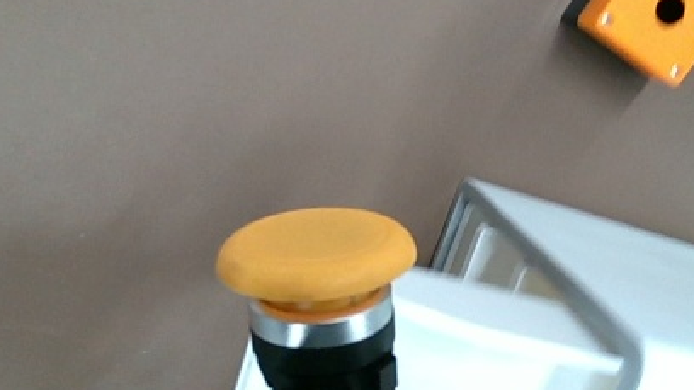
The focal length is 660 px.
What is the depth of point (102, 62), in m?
0.463
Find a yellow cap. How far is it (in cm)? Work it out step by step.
Location: (308, 256)
Edges: (218, 258), (415, 258)
Apparent size = 415 - 218 = 197 px
Real size ≈ 3.9 cm
Depth = focal length × real size / apparent size = 660 × 3.9 / 197 = 13.1 cm
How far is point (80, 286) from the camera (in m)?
0.521
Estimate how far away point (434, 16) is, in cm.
47.8
